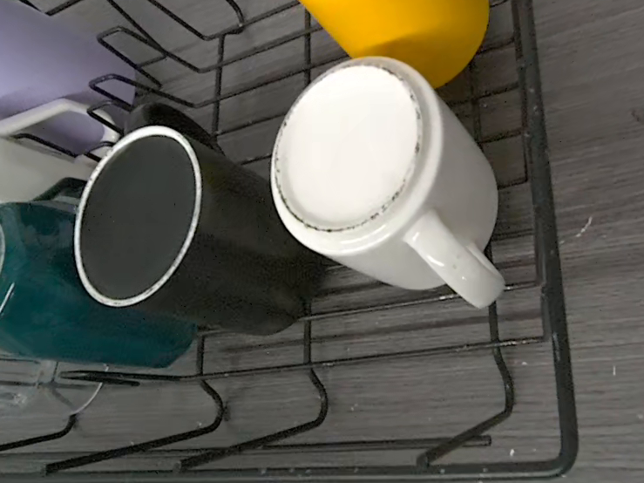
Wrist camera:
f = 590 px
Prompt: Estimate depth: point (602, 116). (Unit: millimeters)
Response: 291 millimeters

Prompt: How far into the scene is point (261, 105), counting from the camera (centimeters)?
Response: 43.0 centimeters

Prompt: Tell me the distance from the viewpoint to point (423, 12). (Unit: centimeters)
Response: 27.5 centimeters

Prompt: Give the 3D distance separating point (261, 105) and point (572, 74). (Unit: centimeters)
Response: 21.7 centimeters

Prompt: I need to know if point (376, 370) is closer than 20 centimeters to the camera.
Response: no

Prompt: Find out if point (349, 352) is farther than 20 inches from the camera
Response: no

